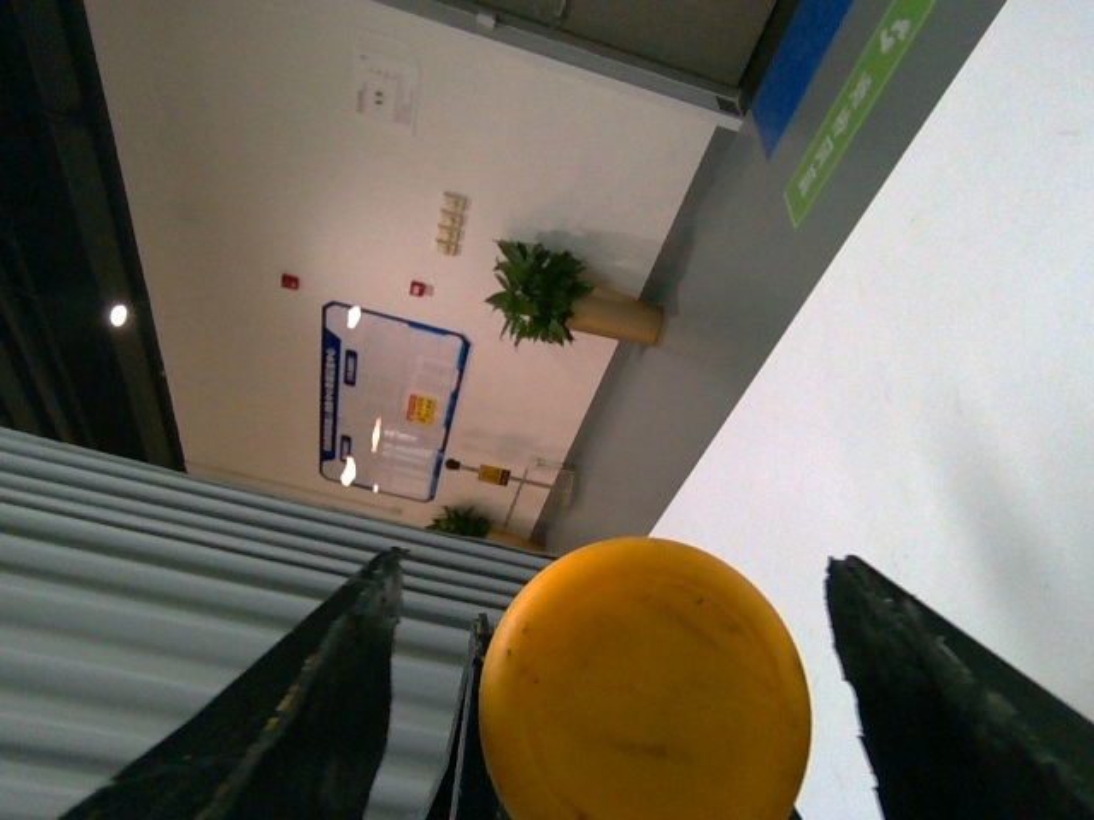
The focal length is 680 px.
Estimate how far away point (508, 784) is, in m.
0.075
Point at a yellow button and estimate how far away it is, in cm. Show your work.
Location: (641, 685)
Opposite edges: (479, 678), (804, 678)
Size in the image = 804 - 479 = 325 px
Real size: about 3.9 cm
Depth = focal length * real size / size in the image = 680 * 3.9 / 325 = 8.2 cm
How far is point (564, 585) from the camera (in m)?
0.081
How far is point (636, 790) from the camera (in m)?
0.074
